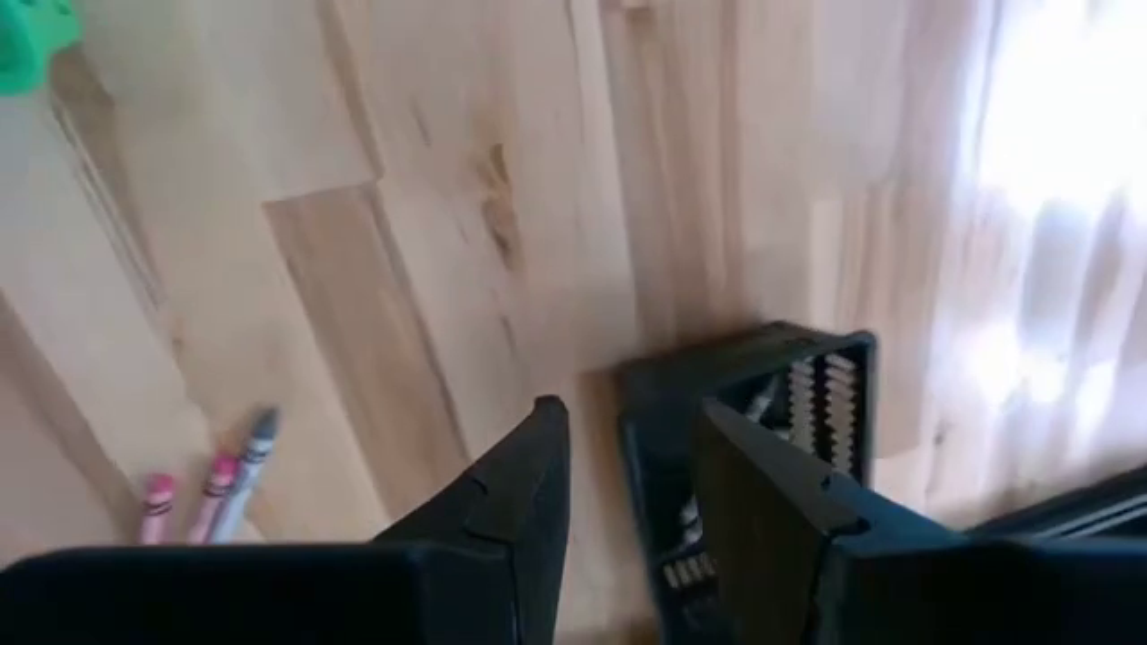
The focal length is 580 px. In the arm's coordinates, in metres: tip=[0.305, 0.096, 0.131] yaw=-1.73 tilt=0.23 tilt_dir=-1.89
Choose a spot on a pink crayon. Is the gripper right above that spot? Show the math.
Pink crayon: at (162, 482)
Spot straight below the gripper: (534, 239)
Gap right in the image ~ -0.156 m
Gap up in the image ~ -0.090 m
Image right, in the arm's axes = (cos(yaw), sin(yaw)) = (cos(-1.73), sin(-1.73)) = (-0.159, -0.987)
Image up, in the arm's axes = (-sin(yaw), cos(yaw)) = (0.987, -0.159)
Move = gap right * image right + gap up * image up = -0.156 * (-0.159, -0.987) + (-0.090) * (0.987, -0.159) = (-0.064, 0.168) m
New position = tip + move = (0.305, 0.096) + (-0.064, 0.168) = (0.241, 0.264) m
Length of the move = sqrt((-0.064)**2 + 0.168**2) = 0.180 m
Lined up (within 0.02 m)? 0.180 >= 0.02, so no
